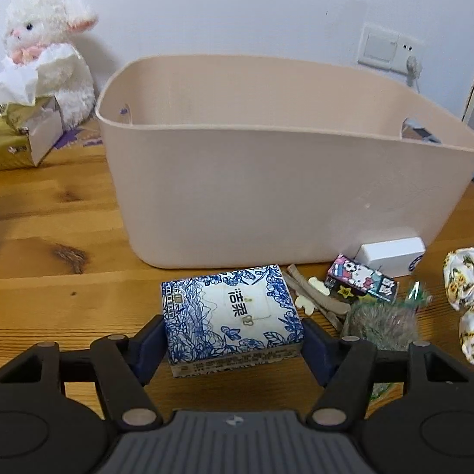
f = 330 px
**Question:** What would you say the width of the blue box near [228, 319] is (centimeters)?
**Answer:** Side to side, the width of the blue box near [228, 319] is about 5.8 centimetres.

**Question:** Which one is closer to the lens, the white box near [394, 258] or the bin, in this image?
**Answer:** Out of the white box near [394, 258] and the bin, closest to the camera is the bin.

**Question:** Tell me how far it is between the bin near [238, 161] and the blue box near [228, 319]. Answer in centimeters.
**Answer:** The straight-line distance between the bin near [238, 161] and the blue box near [228, 319] is 7.8 centimetres.

